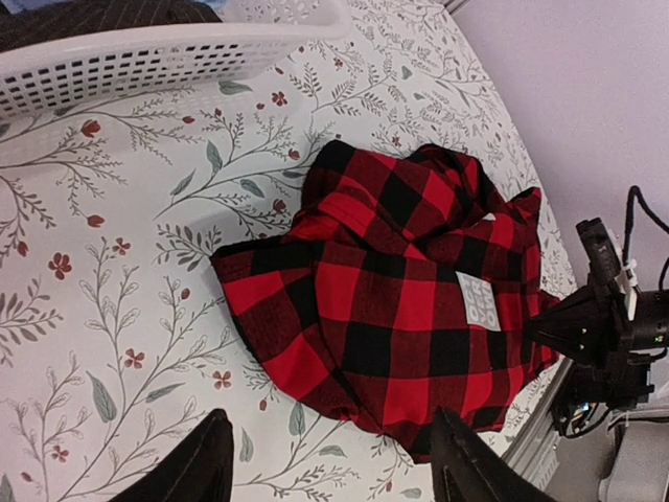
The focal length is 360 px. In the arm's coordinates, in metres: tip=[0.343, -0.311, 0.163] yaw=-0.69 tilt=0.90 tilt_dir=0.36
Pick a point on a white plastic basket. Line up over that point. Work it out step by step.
White plastic basket: at (66, 72)
Where the gripper would land: (209, 381)
Error right in the image ≈ -0.128 m
Error up in the image ≈ 0.165 m
Image right, in the arm's axes = (cos(yaw), sin(yaw)) = (cos(-0.69), sin(-0.69)) = (0.771, -0.637)
Image up, in the arm's axes = (-sin(yaw), cos(yaw)) = (0.637, 0.771)
Move = error right × image right + error up × image up = -0.128 × (0.771, -0.637) + 0.165 × (0.637, 0.771) = (0.006, 0.209) m
Target = tip + move = (0.343, -0.311) + (0.006, 0.209) = (0.349, -0.102) m
Length of the move = √(0.006² + 0.209²) = 0.209 m
Lined up to begin with (within 0.02 m)? 0.209 ≥ 0.02, so no
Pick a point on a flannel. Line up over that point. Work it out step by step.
Flannel: at (353, 307)
Where the gripper would land: (209, 381)
Error right in the image ≈ 0.092 m
Error up in the image ≈ 0.055 m
Image right, in the arm's axes = (cos(yaw), sin(yaw)) = (cos(-0.69), sin(-0.69)) = (0.771, -0.637)
Image up, in the arm's axes = (-sin(yaw), cos(yaw)) = (0.637, 0.771)
Move = error right × image right + error up × image up = 0.092 × (0.771, -0.637) + 0.055 × (0.637, 0.771) = (0.106, -0.016) m
Target = tip + move = (0.343, -0.311) + (0.106, -0.016) = (0.449, -0.327) m
Length of the move = √(0.106² + (-0.016)²) = 0.107 m
Lined up to begin with (within 0.02 m)? 0.107 ≥ 0.02, so no
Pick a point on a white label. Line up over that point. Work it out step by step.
White label: at (477, 290)
Where the gripper would land: (209, 381)
Error right in the image ≈ 0.225 m
Error up in the image ≈ 0.077 m
Image right, in the arm's axes = (cos(yaw), sin(yaw)) = (cos(-0.69), sin(-0.69)) = (0.771, -0.637)
Image up, in the arm's axes = (-sin(yaw), cos(yaw)) = (0.637, 0.771)
Move = error right × image right + error up × image up = 0.225 × (0.771, -0.637) + 0.077 × (0.637, 0.771) = (0.223, -0.084) m
Target = tip + move = (0.343, -0.311) + (0.223, -0.084) = (0.566, -0.395) m
Length of the move = √(0.223² + (-0.084)²) = 0.238 m
Lined up to begin with (within 0.02 m)? 0.238 ≥ 0.02, so no
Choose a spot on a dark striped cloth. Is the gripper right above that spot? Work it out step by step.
Dark striped cloth: at (56, 21)
Where the gripper would land: (209, 381)
Error right in the image ≈ -0.155 m
Error up in the image ≈ 0.208 m
Image right, in the arm's axes = (cos(yaw), sin(yaw)) = (cos(-0.69), sin(-0.69)) = (0.771, -0.637)
Image up, in the arm's axes = (-sin(yaw), cos(yaw)) = (0.637, 0.771)
Move = error right × image right + error up × image up = -0.155 × (0.771, -0.637) + 0.208 × (0.637, 0.771) = (0.013, 0.259) m
Target = tip + move = (0.343, -0.311) + (0.013, 0.259) = (0.356, -0.052) m
Length of the move = √(0.013² + 0.259²) = 0.259 m
Lined up (within 0.02 m)? 0.259 ≥ 0.02, so no
